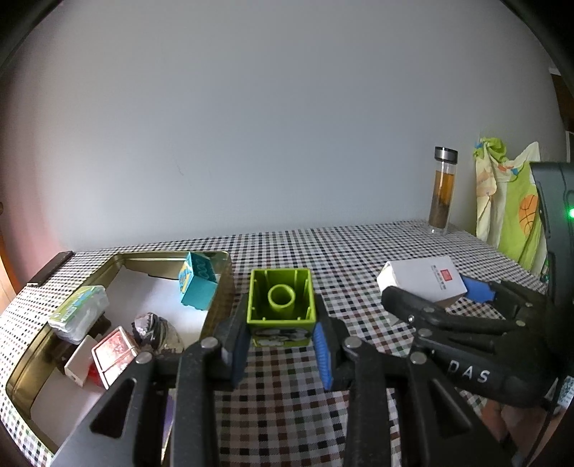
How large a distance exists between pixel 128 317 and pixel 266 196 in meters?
0.339

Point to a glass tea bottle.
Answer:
(443, 190)

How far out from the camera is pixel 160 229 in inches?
17.11

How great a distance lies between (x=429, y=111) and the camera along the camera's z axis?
40.2 centimetres

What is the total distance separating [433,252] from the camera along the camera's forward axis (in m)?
0.361

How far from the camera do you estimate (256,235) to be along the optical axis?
1.472ft

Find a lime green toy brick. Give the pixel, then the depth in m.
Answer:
(281, 301), 0.110 m

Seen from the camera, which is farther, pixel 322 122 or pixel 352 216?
pixel 352 216

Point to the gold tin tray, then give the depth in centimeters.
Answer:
(226, 273), 24.0 centimeters

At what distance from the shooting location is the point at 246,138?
0.390 metres

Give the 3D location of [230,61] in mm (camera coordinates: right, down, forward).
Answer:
(-99, -364, 314)

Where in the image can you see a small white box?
[77, 365]

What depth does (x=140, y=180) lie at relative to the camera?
15.13 inches

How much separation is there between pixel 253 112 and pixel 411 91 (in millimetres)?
407

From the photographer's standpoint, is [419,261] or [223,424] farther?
[419,261]

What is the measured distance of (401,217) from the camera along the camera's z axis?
51.7 cm

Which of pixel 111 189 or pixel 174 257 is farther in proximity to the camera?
pixel 111 189

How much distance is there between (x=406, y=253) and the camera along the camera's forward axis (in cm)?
36.0

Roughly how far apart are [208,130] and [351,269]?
36.4cm

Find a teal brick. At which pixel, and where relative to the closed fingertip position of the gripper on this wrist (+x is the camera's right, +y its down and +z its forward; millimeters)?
(197, 286), offset (-87, 8, 87)

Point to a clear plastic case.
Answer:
(79, 316)

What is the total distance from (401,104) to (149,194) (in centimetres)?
62.1

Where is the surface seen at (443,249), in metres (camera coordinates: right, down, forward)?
(0.346, 0.009, 0.371)
